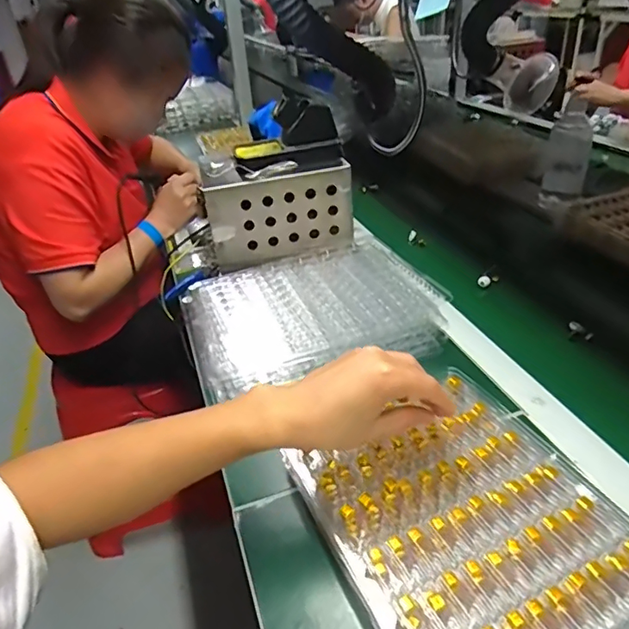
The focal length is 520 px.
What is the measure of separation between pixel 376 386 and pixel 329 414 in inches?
1.63

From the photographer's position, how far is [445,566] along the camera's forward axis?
359 mm

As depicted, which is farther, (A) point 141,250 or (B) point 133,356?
(B) point 133,356

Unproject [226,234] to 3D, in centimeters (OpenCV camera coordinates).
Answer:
(-12.2, -11.0, 71.6)

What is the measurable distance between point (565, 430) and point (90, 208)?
29.39 inches

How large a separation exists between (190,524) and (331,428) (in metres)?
1.02

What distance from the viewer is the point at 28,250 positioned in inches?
32.55

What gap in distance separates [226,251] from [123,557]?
87.7 cm

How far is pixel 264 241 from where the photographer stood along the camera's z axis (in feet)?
2.43

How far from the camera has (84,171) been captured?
0.82 meters

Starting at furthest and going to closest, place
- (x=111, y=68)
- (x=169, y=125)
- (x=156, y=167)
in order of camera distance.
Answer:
(x=169, y=125)
(x=156, y=167)
(x=111, y=68)

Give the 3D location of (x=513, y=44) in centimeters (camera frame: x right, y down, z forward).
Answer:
(64.1, -86.8, 166.2)

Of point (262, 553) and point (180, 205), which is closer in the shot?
point (262, 553)

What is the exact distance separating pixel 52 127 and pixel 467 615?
88.8 centimetres

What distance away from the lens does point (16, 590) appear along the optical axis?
0.33 m

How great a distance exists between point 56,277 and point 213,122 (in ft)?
3.44

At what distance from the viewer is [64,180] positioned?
32.84 inches

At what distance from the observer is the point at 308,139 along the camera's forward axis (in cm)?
72.1

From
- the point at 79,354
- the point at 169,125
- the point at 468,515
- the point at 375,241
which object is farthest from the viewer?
the point at 169,125

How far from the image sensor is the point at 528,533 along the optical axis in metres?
0.37

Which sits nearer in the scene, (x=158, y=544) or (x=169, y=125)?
(x=158, y=544)

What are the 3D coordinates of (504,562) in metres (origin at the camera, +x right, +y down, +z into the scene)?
(0.131, 0.171, 0.358)

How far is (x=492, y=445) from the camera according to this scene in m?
0.44
